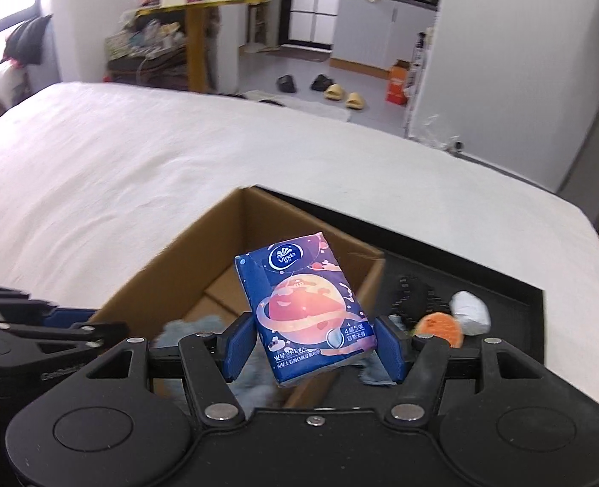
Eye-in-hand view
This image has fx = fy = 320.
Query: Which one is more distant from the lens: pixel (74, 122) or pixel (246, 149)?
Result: pixel (74, 122)
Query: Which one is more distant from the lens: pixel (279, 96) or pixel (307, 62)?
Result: pixel (307, 62)
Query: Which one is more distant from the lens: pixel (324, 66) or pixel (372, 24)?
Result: pixel (324, 66)
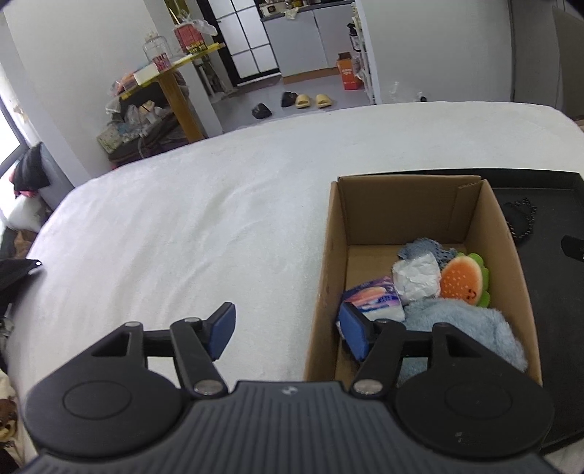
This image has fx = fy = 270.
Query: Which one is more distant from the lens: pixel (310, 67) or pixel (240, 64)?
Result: pixel (240, 64)
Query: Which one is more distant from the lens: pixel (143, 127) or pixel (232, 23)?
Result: pixel (232, 23)
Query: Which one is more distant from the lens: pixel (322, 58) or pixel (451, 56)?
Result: pixel (322, 58)
